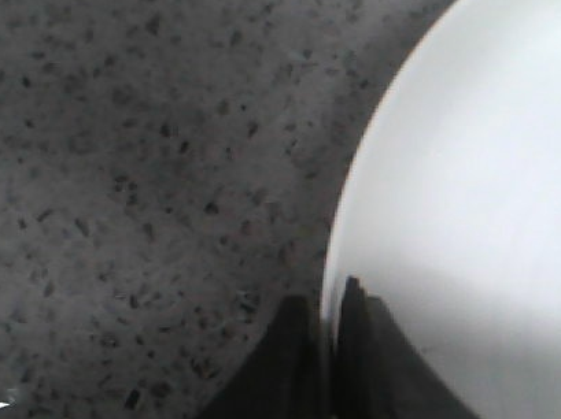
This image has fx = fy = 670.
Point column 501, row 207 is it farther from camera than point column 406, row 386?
Yes.
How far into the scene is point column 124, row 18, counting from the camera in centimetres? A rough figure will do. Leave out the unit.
14
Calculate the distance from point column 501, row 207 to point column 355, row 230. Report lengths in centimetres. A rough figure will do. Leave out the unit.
3
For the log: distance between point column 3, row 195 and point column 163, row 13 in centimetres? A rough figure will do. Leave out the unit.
5
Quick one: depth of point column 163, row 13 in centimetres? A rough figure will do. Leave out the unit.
14
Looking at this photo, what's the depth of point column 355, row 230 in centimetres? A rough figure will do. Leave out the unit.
14
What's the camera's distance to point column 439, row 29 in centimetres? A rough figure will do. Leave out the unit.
14
